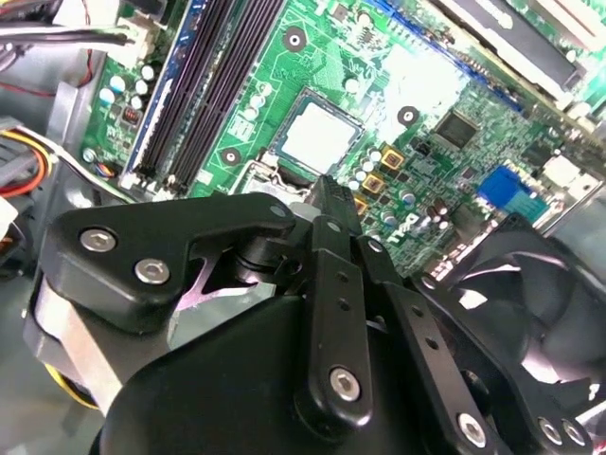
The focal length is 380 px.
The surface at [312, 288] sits 86mm from the camera.
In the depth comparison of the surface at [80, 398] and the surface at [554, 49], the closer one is the surface at [554, 49].
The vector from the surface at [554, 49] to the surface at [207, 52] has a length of 152mm.
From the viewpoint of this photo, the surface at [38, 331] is 79mm away.
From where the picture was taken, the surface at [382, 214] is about 247mm away.
